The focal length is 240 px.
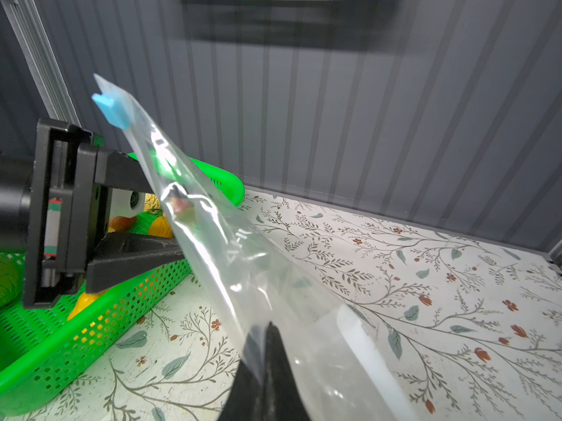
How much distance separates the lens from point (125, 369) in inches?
9.71

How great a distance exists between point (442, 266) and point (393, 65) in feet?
1.04

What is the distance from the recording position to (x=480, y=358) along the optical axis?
0.971ft

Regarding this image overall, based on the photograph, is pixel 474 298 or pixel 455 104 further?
pixel 455 104

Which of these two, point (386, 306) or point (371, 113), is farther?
point (371, 113)

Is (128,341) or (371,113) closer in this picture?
(128,341)

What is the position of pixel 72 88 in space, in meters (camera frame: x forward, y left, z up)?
(0.605, 0.578, 0.317)

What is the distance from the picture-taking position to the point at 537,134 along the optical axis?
0.40m

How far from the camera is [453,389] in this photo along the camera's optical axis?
26.7 centimetres

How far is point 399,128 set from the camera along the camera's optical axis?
17.43 inches

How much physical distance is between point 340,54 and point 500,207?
15.52 inches

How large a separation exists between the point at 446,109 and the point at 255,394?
489 millimetres

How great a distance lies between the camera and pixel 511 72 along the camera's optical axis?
367 millimetres

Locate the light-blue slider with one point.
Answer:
[111,109]

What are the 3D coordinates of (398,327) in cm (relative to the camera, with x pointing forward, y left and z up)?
(31.6, -14.8, -14.0)

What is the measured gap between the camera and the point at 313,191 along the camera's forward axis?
1.839 feet

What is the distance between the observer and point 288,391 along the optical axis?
0.06 meters

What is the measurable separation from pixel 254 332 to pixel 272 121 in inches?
18.52
